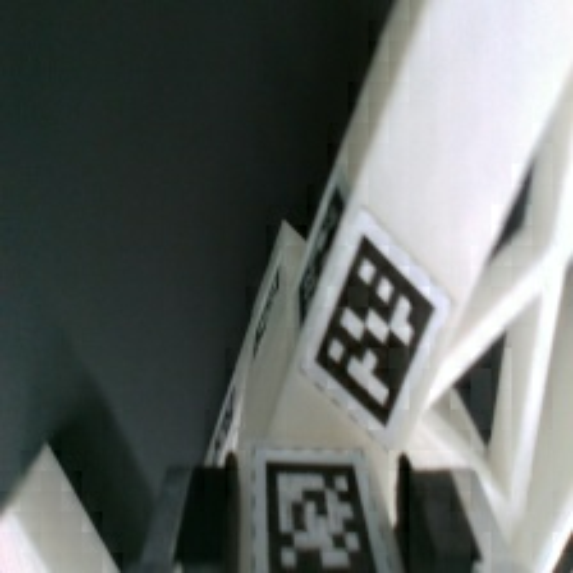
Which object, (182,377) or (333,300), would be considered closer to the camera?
(333,300)

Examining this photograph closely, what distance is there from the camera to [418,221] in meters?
0.105

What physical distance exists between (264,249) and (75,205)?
8.7 cm

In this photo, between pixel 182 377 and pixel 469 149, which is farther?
pixel 182 377

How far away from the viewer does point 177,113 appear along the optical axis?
179 millimetres

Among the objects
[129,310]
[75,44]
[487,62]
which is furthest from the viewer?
[129,310]

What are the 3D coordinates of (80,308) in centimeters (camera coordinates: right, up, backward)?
(-10.0, -0.7, -19.3)

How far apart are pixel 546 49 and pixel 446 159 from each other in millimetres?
27

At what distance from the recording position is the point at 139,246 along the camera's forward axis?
7.44 inches

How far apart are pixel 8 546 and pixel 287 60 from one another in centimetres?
17.2

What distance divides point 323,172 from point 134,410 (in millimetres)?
115

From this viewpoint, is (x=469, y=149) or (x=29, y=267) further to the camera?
(x=29, y=267)

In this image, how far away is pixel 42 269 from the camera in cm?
19.0

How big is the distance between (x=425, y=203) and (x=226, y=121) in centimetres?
10.3

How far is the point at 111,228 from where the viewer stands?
0.187 m

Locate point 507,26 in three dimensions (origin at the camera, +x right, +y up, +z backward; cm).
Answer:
(5.2, 3.4, -9.7)

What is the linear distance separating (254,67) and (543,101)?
0.113m

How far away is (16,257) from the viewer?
0.619ft

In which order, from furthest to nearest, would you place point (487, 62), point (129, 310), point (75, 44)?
point (129, 310) > point (75, 44) > point (487, 62)

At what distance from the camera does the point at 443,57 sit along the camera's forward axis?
0.323 ft

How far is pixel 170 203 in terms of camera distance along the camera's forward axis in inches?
7.32

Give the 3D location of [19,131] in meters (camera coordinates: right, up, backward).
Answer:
(-0.120, 0.037, -0.179)

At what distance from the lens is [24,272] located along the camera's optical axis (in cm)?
19.0
